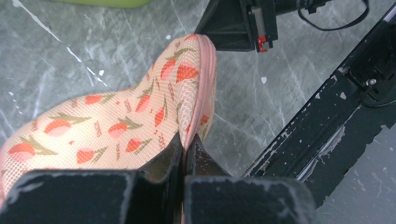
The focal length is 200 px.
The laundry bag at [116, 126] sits 14 cm from the gripper's fingertips.
